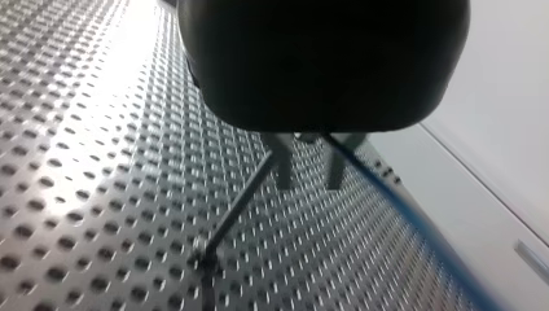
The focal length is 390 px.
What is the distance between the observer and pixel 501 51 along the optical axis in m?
1.142

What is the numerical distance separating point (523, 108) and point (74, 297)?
3.771ft

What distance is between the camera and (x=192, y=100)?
0.442 m

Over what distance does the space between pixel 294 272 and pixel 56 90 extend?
0.231 meters

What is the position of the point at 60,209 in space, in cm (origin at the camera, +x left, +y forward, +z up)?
(12.1, 21.8, -2.3)

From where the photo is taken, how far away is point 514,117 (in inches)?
41.27

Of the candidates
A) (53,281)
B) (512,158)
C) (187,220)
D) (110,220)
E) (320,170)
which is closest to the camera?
(53,281)

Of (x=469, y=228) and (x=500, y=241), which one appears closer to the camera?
(x=500, y=241)

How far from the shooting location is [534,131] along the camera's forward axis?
0.998m

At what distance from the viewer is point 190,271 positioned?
236mm

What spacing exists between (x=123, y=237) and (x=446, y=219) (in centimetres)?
104.5

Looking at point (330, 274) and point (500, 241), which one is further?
point (500, 241)

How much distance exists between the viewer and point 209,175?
337 mm

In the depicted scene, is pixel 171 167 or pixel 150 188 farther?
pixel 171 167

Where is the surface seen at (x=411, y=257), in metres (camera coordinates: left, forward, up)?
(-0.150, 0.448, -0.102)

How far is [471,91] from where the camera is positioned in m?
1.183

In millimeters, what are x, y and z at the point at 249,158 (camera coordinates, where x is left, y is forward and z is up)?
(31, 408, 9)

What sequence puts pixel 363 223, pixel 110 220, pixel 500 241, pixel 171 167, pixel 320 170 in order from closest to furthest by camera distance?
pixel 110 220 → pixel 171 167 → pixel 363 223 → pixel 320 170 → pixel 500 241

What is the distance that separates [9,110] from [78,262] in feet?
0.422

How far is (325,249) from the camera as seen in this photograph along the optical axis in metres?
0.349

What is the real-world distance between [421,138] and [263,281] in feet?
3.731

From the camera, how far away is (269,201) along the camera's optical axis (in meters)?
0.363

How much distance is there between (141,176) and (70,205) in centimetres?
6.3
